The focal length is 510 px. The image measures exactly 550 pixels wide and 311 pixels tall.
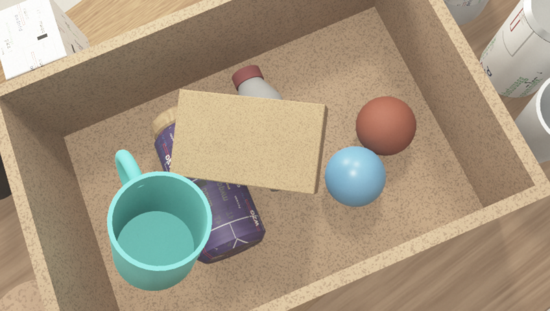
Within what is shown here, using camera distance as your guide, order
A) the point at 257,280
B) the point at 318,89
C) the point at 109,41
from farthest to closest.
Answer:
1. the point at 318,89
2. the point at 257,280
3. the point at 109,41

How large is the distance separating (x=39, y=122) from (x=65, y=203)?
8.5 centimetres

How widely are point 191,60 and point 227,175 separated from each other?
0.486 feet

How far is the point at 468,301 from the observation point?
0.473 meters

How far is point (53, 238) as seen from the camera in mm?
417

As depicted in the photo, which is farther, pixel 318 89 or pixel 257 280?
pixel 318 89

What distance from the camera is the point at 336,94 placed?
1.735 feet

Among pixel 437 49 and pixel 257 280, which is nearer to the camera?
pixel 437 49

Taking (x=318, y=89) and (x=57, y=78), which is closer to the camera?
(x=57, y=78)

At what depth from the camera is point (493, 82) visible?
1.657ft

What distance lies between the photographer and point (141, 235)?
0.430 metres

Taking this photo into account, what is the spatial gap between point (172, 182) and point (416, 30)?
263 mm

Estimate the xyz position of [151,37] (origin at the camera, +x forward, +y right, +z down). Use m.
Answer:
(0.436, -0.106, -0.101)

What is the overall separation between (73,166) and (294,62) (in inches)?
10.04

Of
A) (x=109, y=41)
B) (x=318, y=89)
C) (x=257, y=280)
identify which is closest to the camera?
(x=109, y=41)

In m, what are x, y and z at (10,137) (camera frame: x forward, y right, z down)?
(0.419, -0.217, -0.015)

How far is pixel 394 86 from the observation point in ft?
1.728

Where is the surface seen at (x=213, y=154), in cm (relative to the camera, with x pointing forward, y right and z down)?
(41.2, -5.0, -0.1)

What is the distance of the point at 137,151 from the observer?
1.735 ft

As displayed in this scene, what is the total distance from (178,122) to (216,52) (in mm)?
117

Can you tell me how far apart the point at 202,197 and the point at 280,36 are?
0.761 ft

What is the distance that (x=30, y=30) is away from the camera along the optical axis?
472 millimetres

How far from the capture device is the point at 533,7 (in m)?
0.410
